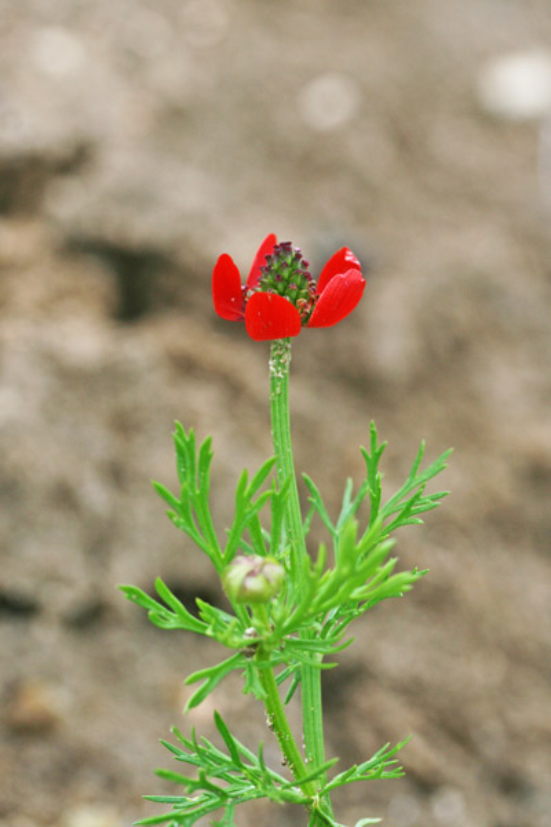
The maximum extent of the adonis annua flower located at (287, 291) is roughly 21 mm.
The estimated depth of the main stem located at (295, 546) from the camera is 181 mm.
